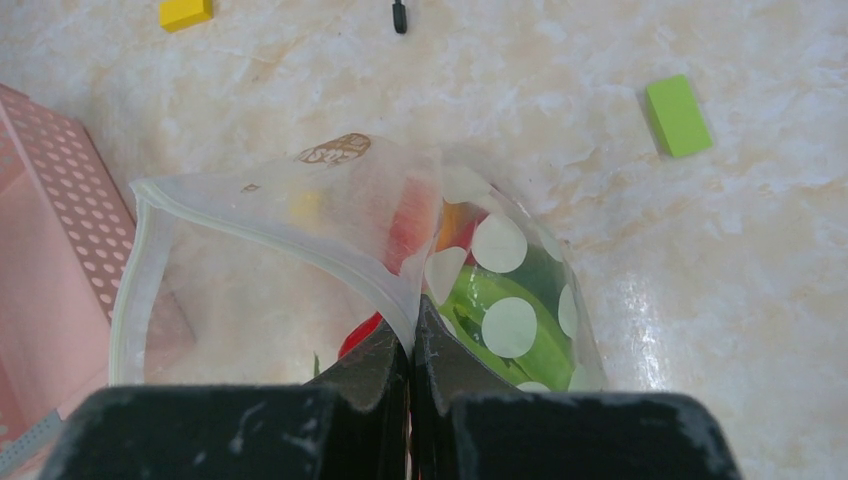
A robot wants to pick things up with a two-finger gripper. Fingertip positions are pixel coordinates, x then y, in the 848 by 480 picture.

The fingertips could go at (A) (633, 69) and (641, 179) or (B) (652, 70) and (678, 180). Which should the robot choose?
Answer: B

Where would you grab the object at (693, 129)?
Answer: [[637, 134], [708, 111]]

